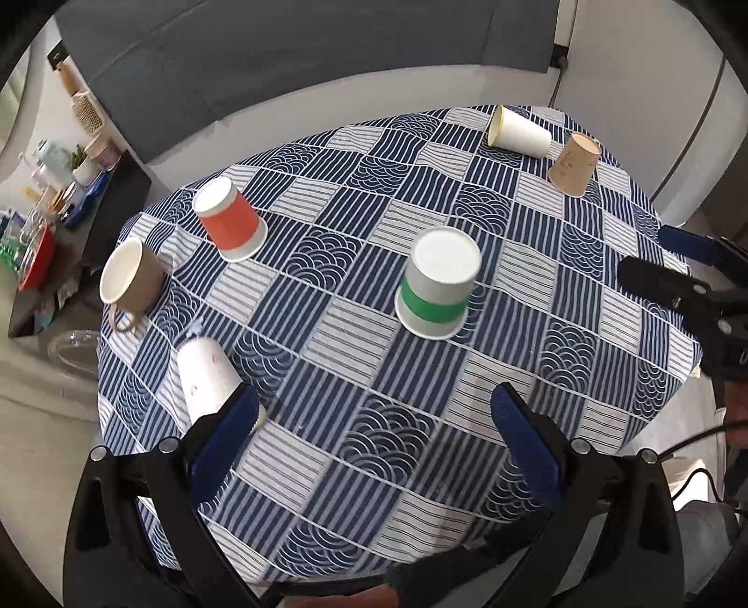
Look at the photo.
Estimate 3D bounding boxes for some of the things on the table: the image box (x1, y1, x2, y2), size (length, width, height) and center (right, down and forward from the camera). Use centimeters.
1. white and green cup: [395, 226, 482, 340], [6.6, 6.3, 9.0], [5.1, -1.2, 24.6] cm

